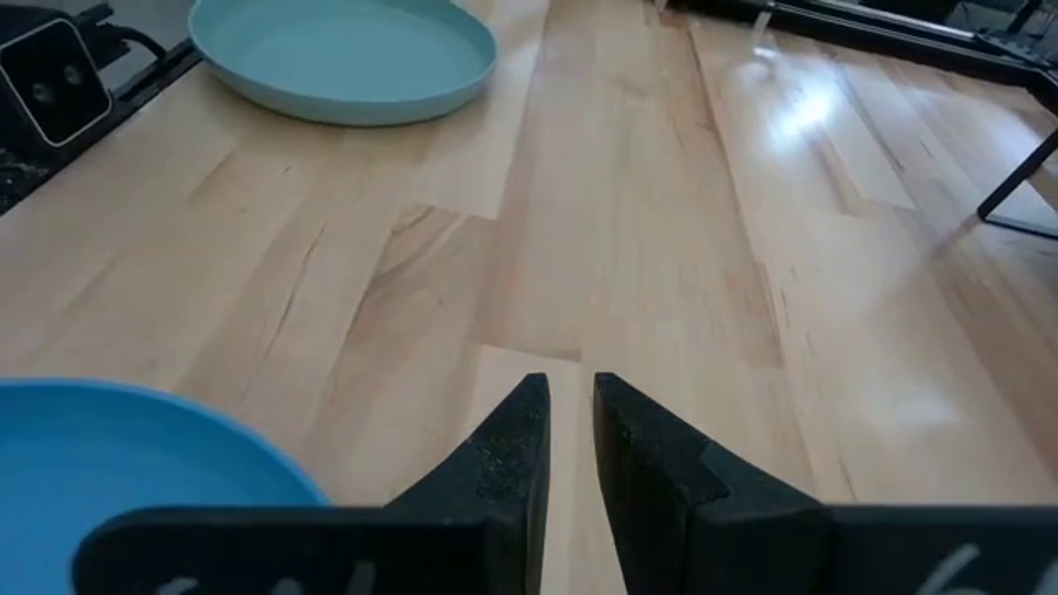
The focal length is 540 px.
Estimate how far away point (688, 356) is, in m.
0.230
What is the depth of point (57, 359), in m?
0.177
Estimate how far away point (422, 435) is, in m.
0.183
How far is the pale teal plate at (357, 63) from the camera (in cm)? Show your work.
Actual size ≈ 16.6 cm
Opposite edges: (210, 62), (493, 62)
Size in pixels = 493 - 210 = 283 px
Depth = focal length × actual size / size in pixels = 540 × 16.6 / 283 = 31.7 cm
